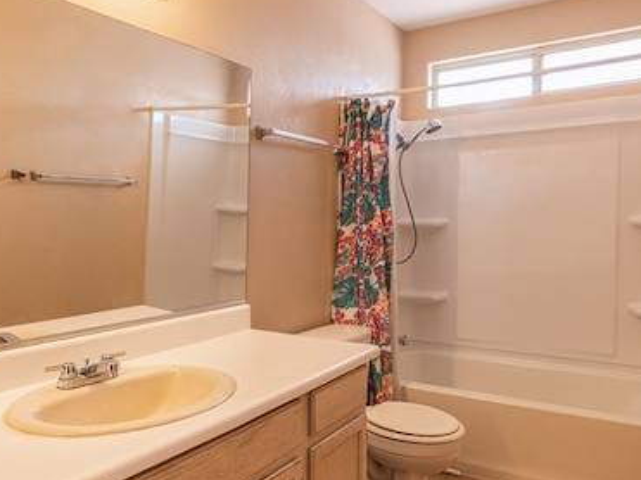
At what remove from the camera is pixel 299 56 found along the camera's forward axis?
8.31 feet

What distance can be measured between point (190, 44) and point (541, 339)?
8.19ft

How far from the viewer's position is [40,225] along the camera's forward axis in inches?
54.6

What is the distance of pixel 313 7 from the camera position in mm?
2644

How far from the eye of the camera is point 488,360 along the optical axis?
3.31 m

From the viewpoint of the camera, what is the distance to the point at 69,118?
1.45 meters

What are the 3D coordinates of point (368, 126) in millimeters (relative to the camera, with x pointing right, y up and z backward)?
(235, 565, -2788)

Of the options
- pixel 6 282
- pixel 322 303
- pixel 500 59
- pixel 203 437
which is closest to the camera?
pixel 203 437

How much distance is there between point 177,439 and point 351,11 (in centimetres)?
258

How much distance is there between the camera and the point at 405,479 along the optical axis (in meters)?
2.26

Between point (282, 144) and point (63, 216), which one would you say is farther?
point (282, 144)

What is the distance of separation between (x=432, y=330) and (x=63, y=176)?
260 centimetres

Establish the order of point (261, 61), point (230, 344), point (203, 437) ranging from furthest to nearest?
point (261, 61), point (230, 344), point (203, 437)

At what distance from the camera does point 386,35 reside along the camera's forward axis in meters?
3.39

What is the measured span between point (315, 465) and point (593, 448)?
60.4 inches

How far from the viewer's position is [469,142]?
134 inches

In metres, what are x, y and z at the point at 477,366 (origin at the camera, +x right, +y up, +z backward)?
(0.94, -0.77, -3.31)

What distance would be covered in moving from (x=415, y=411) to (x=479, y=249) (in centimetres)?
131

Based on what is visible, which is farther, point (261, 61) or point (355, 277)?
point (355, 277)

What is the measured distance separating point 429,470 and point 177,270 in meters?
1.29

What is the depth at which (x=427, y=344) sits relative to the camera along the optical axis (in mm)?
3500

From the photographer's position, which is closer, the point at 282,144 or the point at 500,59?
the point at 282,144

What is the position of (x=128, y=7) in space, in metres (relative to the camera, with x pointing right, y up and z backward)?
(-0.60, 0.72, -1.68)
